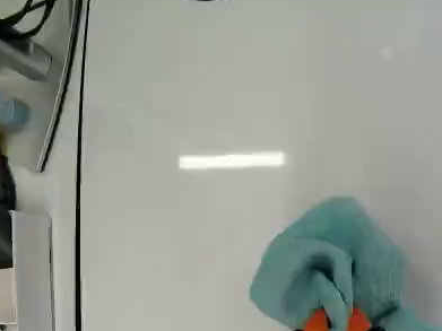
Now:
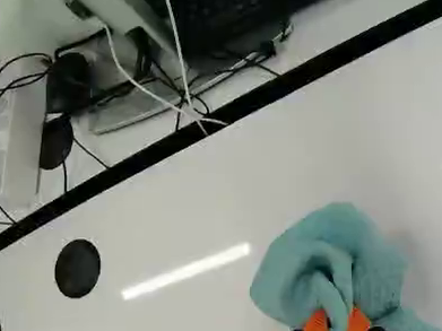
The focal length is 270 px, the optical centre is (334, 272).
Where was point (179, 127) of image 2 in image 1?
out of view
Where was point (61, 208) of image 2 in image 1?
out of view
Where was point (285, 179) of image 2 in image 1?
out of view
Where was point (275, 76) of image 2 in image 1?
out of view
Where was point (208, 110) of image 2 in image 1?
out of view
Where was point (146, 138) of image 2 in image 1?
out of view
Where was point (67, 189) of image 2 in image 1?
out of view
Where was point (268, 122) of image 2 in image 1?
out of view
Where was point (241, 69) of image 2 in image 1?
out of view
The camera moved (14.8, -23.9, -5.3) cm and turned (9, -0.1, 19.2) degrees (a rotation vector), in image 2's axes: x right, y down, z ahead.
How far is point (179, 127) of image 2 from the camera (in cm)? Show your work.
In image 1: out of view, so can't triangulate
Depth by eye ≈ 38.1 cm
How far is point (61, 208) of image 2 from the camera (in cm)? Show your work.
In image 1: out of view, so can't triangulate
Depth by eye ≈ 42.8 cm
